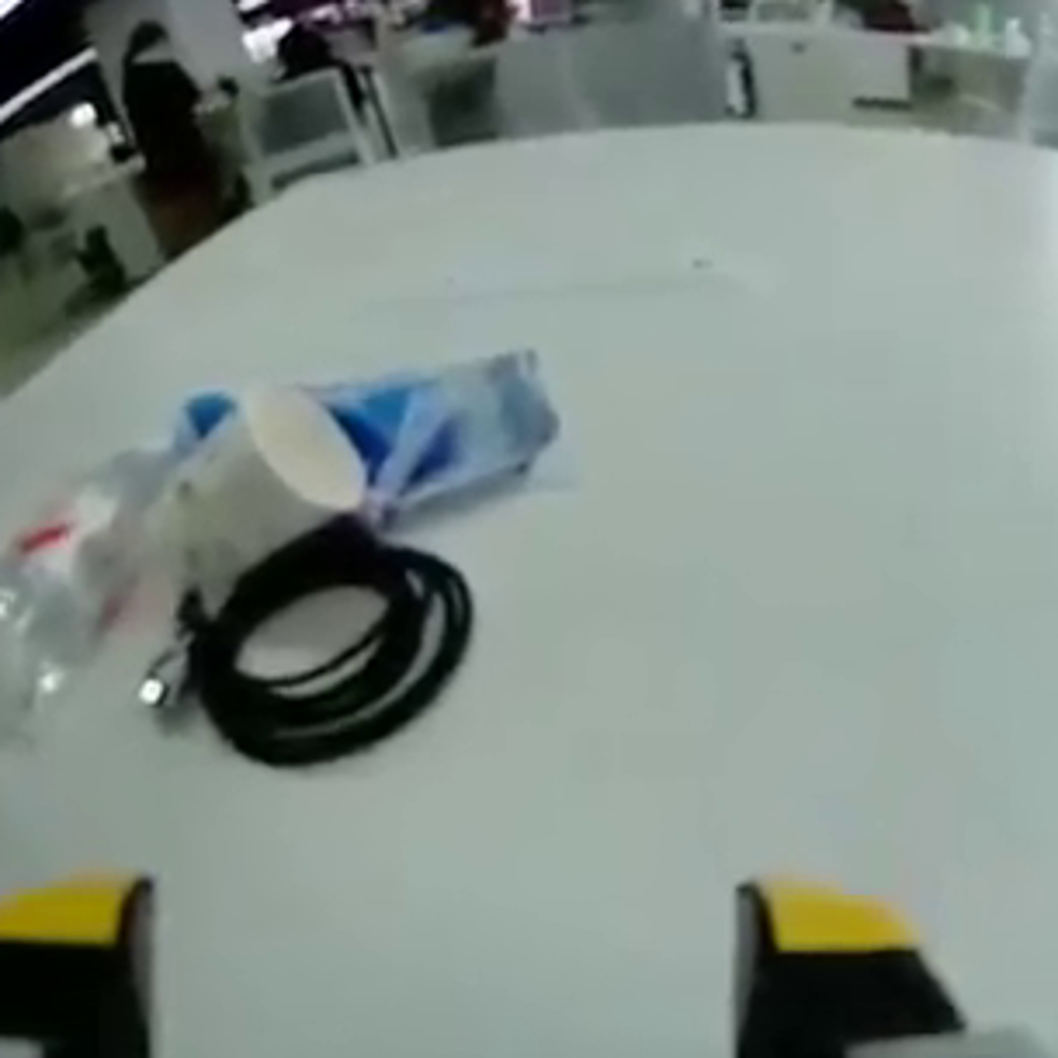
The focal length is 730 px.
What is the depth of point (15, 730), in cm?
30.5
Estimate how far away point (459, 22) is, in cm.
138.5
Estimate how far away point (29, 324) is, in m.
4.381
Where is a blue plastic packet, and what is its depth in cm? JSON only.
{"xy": [456, 431], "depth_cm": 36.0}
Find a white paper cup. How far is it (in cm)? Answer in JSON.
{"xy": [279, 473], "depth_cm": 26.2}
